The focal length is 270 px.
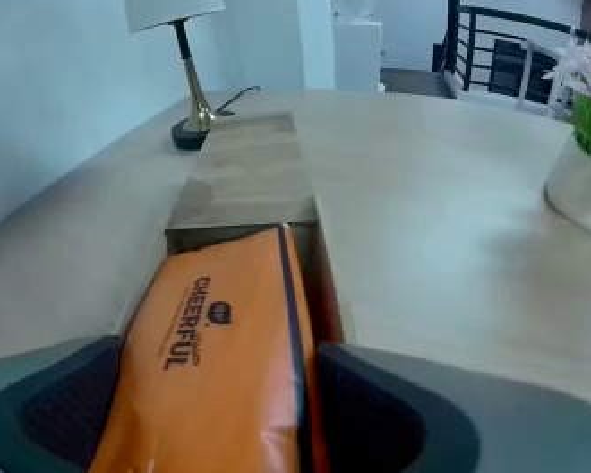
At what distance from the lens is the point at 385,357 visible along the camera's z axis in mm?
75

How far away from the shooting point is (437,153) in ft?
1.235

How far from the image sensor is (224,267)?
11.3 centimetres

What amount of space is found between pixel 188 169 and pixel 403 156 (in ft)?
1.021

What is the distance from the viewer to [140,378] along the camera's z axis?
0.076m

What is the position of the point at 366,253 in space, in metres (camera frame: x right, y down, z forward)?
(0.065, 0.016, 0.254)

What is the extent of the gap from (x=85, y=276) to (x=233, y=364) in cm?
25.2

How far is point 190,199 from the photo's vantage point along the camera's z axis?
19.7cm

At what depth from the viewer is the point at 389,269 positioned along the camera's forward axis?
24.1 centimetres

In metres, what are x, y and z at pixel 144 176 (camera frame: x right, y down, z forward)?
(-0.233, -0.093, 0.371)

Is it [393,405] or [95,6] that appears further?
[95,6]

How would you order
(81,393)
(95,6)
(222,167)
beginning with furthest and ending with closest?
1. (95,6)
2. (222,167)
3. (81,393)

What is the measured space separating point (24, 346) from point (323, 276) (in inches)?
11.03

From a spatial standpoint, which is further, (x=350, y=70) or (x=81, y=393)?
(x=350, y=70)

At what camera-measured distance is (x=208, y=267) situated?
11.4cm

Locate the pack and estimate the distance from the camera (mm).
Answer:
[214,384], 76 mm

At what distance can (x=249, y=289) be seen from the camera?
0.105m

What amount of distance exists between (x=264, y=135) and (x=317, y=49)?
0.957m
